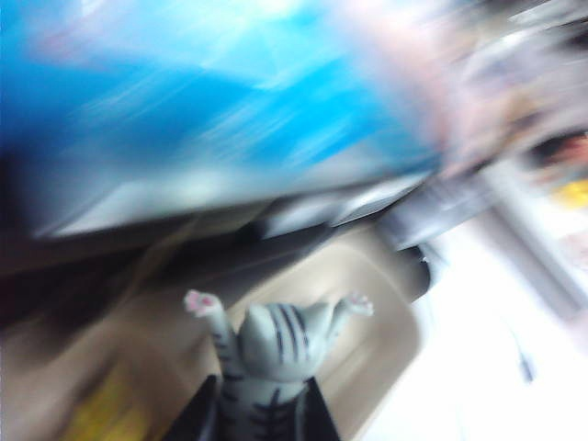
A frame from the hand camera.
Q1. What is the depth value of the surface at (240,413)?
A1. 8.9 centimetres, roughly.

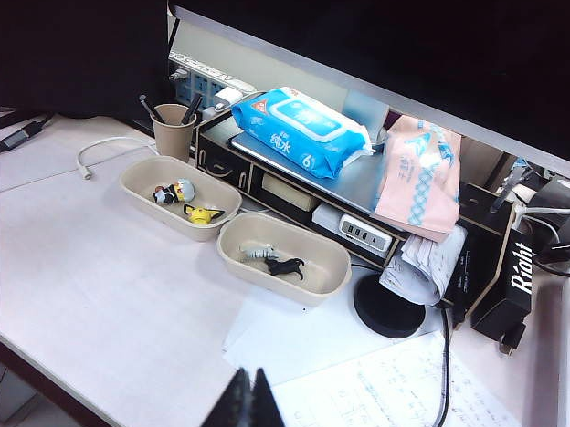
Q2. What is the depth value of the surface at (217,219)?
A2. 66.5 centimetres, roughly.

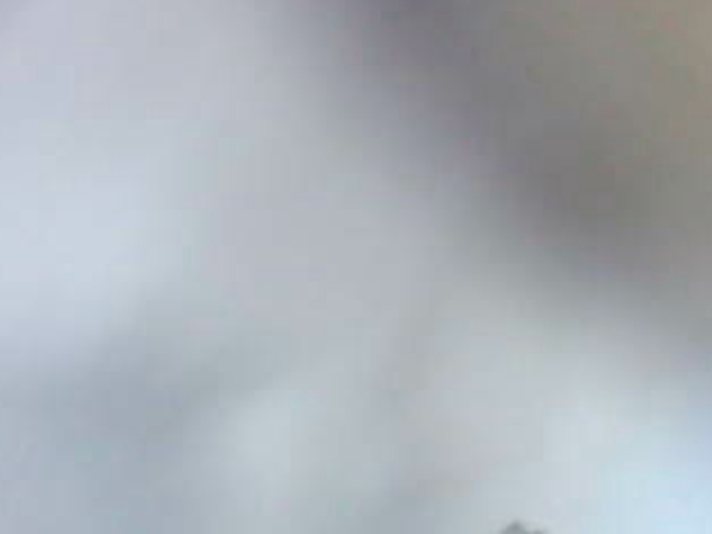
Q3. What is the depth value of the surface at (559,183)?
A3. 14.8 centimetres, roughly.

